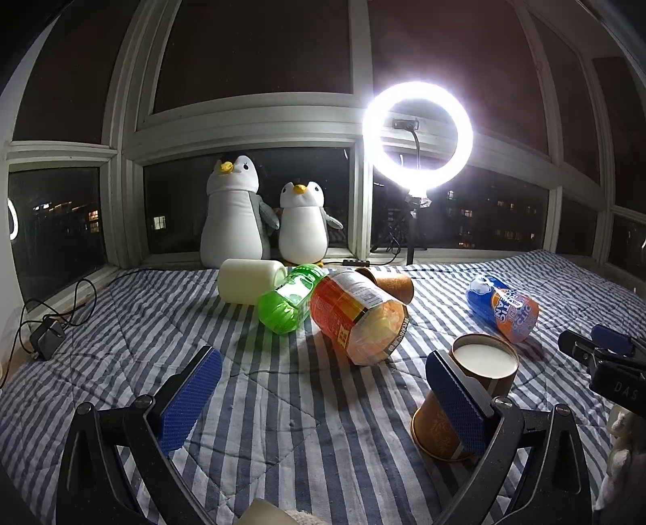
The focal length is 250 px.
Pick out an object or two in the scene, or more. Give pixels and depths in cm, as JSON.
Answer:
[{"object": "striped quilt", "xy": [282, 404], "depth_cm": 20.3}, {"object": "brown paper cup", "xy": [439, 425], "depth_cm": 13.7}, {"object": "green bottle", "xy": [289, 299], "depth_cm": 29.6}, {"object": "orange-labelled bottle", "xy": [357, 318], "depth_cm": 23.0}]

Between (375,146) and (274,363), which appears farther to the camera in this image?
(375,146)

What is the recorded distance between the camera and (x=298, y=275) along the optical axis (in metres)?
0.348

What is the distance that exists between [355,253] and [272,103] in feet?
1.537

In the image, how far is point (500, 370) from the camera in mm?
119

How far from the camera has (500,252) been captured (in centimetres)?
75.6

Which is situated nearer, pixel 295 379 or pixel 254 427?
pixel 254 427

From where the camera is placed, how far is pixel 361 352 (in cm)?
24.4

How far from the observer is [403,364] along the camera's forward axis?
254mm

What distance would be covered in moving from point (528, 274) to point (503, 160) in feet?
1.265

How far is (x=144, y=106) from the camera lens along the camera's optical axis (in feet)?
1.519

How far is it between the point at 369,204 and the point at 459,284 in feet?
1.041

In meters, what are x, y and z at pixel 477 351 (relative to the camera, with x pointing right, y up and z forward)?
(0.107, -0.053, 0.144)

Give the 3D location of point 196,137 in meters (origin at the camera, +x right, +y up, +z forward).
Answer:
(-0.334, 0.363, 0.517)

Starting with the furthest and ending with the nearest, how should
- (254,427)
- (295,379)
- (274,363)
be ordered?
(274,363)
(295,379)
(254,427)

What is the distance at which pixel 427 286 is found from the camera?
0.469m

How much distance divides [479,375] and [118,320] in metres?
0.476

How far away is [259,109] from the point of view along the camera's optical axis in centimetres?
51.0
